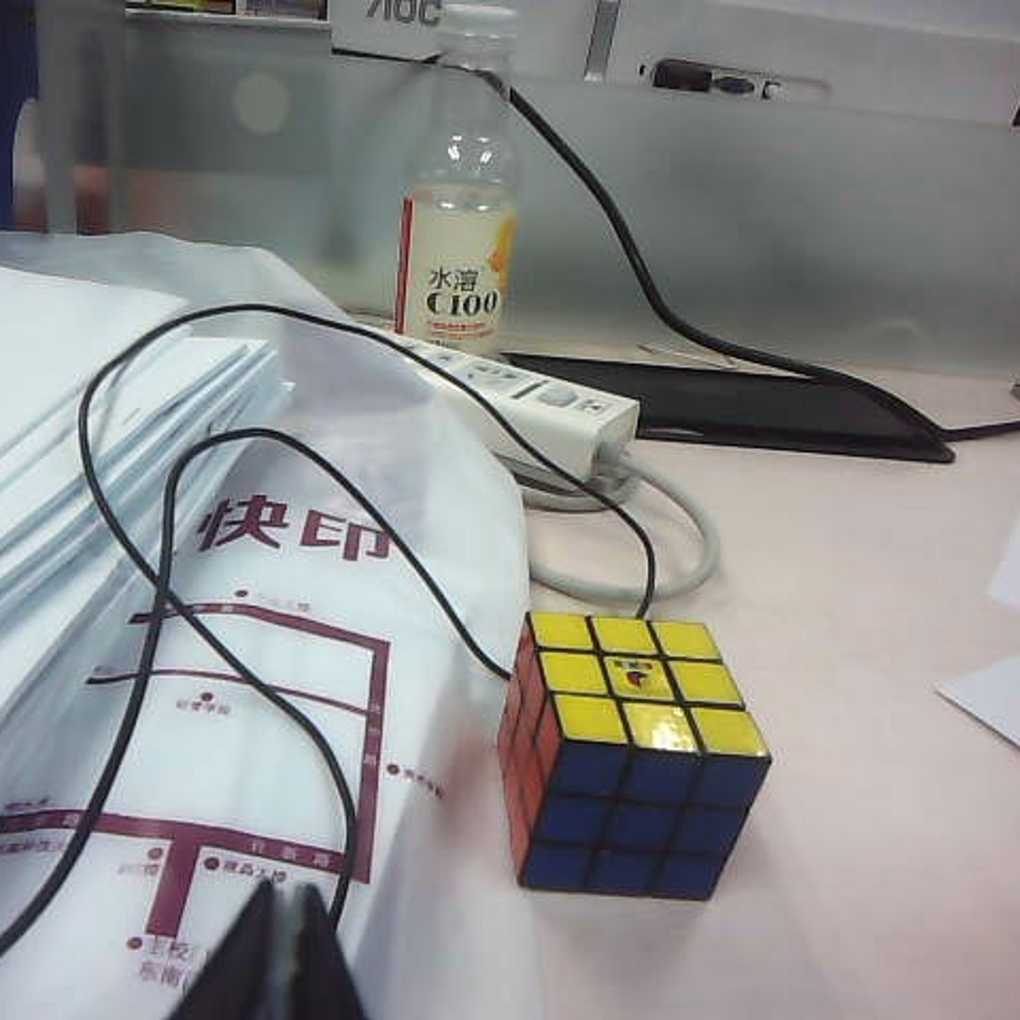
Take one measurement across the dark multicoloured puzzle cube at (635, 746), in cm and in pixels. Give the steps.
True size ~ 7.8 cm
Edges: (625, 894), (644, 621)
Size in pixels = sqrt((644 - 625)**2 + (894 - 621)**2) = 274 px
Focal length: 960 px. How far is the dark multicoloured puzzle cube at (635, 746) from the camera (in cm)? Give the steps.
Distance from the camera = focal length * true size / size in pixels = 960 * 7.8 / 274 = 27.3 cm
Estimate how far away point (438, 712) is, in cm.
30.5
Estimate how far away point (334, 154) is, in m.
0.610
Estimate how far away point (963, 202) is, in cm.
63.4
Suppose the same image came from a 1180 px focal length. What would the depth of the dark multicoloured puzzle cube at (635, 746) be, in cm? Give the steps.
Distance from the camera = focal length * true size / size in pixels = 1180 * 7.8 / 274 = 33.6 cm
